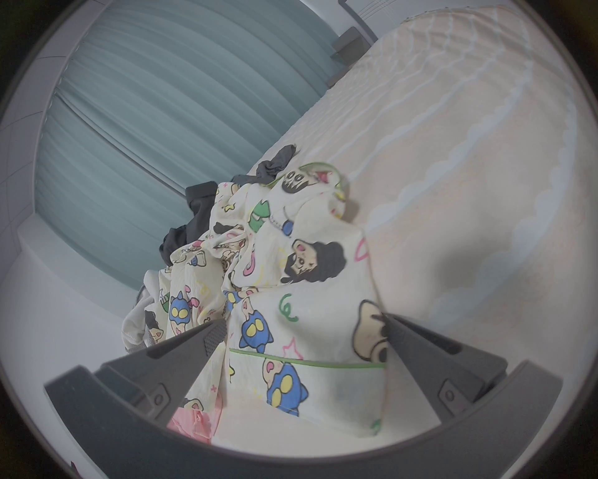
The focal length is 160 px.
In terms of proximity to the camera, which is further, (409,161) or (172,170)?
(172,170)

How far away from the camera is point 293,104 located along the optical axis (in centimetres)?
94.5

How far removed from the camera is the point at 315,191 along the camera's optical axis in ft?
0.452

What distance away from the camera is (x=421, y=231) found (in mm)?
86

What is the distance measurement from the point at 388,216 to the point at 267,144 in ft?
3.959

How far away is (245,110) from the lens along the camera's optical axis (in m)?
0.890

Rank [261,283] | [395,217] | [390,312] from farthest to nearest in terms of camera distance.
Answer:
[261,283] → [395,217] → [390,312]

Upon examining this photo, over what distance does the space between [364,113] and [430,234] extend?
27.0cm

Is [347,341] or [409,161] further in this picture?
[409,161]

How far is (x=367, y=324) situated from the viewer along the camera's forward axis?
8.3 centimetres

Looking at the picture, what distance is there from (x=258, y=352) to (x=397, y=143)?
25.0 centimetres

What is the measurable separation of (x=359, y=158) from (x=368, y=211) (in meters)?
0.089

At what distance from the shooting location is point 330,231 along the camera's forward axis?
12.5 cm

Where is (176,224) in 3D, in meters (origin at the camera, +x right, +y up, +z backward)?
(-1.087, 0.133, -1.225)

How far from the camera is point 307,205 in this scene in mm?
121

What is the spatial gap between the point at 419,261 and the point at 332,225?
6.5 centimetres

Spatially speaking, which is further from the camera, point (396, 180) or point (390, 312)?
point (396, 180)

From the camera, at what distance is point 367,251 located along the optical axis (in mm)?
109

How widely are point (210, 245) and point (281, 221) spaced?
0.473 ft

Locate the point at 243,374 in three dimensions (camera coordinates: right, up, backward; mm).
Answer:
(-55, -135, -127)

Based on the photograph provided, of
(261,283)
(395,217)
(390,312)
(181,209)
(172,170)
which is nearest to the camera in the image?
(390,312)

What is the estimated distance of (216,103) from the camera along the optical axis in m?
0.808

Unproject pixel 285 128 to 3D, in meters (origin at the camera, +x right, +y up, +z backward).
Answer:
(-0.095, 0.808, -1.029)
